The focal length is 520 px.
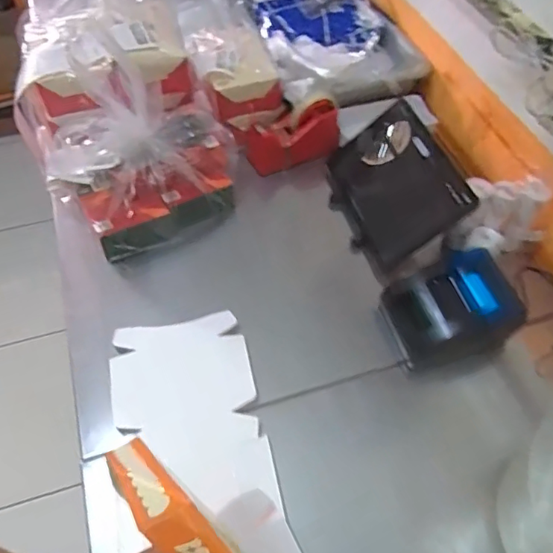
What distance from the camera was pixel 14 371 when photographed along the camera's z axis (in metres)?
1.652

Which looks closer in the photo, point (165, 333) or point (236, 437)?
point (236, 437)

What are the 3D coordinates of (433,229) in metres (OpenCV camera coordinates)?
(0.223, -0.067, 0.743)

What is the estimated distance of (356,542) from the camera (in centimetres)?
89.1

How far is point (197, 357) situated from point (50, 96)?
0.445m

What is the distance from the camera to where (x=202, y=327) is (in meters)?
0.712

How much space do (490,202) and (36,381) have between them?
148.9 centimetres

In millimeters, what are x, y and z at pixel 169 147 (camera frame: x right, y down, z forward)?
(-156, -188, 762)

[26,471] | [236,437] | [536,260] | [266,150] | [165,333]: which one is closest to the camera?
[236,437]

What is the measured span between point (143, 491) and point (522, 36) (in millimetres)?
732

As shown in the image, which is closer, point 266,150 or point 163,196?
point 163,196

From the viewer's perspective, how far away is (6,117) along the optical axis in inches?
85.92

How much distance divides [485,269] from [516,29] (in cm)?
32.8

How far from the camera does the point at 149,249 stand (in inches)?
31.66

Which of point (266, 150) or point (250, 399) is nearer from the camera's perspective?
point (250, 399)

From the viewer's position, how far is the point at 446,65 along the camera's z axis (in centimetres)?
91.9

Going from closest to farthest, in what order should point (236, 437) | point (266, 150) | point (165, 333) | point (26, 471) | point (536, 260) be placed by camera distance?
point (236, 437)
point (165, 333)
point (536, 260)
point (266, 150)
point (26, 471)

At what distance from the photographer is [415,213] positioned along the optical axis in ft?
2.517

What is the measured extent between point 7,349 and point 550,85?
1.620m

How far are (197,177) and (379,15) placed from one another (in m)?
0.538

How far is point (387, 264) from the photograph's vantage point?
2.554ft

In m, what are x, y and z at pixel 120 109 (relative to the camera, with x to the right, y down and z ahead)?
(-0.202, -0.217, 0.678)

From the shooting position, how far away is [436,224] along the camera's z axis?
2.431 feet
